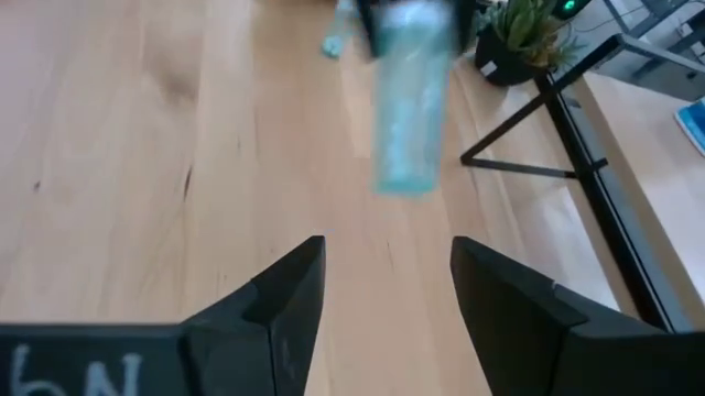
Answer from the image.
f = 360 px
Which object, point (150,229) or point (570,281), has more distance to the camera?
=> point (570,281)
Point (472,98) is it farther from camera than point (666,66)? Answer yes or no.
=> Yes.
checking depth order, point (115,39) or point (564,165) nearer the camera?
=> point (115,39)
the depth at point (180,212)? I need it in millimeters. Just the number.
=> 256
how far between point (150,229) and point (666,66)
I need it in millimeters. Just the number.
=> 421
